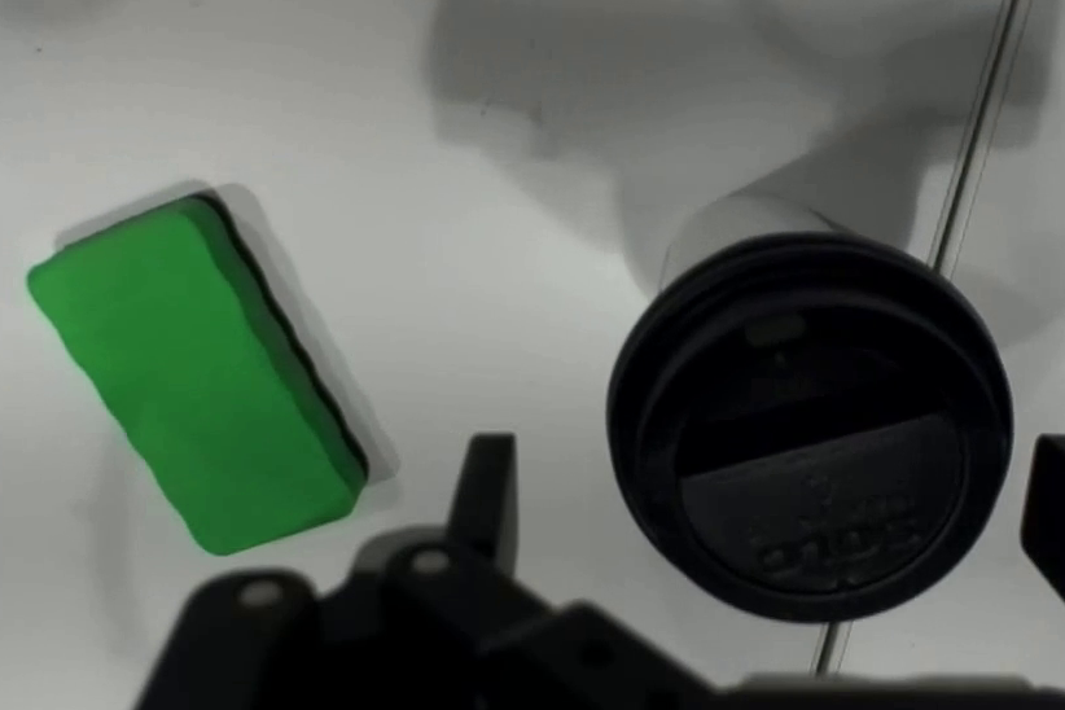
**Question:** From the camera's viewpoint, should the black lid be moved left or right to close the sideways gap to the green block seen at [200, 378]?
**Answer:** left

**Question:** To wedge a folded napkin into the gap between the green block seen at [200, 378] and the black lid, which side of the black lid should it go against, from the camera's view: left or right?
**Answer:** left

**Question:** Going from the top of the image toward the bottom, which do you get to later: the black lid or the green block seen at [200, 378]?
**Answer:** the black lid

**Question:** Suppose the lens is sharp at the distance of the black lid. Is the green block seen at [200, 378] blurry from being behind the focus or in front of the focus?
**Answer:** behind the focus

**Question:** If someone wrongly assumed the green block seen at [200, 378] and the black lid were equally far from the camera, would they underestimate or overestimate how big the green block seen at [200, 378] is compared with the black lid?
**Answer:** underestimate

